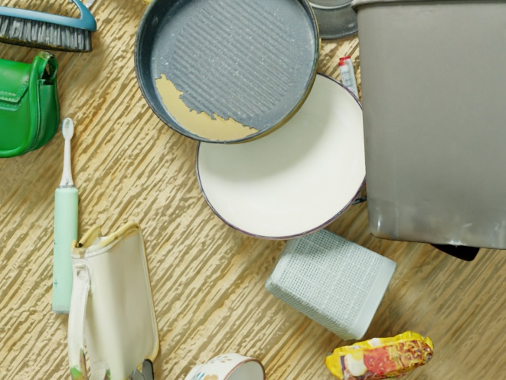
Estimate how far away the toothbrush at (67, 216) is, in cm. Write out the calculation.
Edges: (69, 118), (63, 313)
Actual size parallel to the image plane ≈ 22.1 cm
Apparent size = √((69 − 63)² + (313 − 118)²) = 195 px
Focal length ≈ 700 px
Depth = focal length × actual size ÷ apparent size = 700 × 22.1 ÷ 195 = 79.3 cm
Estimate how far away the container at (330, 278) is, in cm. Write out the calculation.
Edges: (279, 257), (379, 304)
Actual size parallel to the image plane ≈ 11.9 cm
Apparent size = √((379 − 279)² + (304 − 257)²) = 110 px
Depth = focal length × actual size ÷ apparent size = 700 × 11.9 ÷ 110 = 75.7 cm
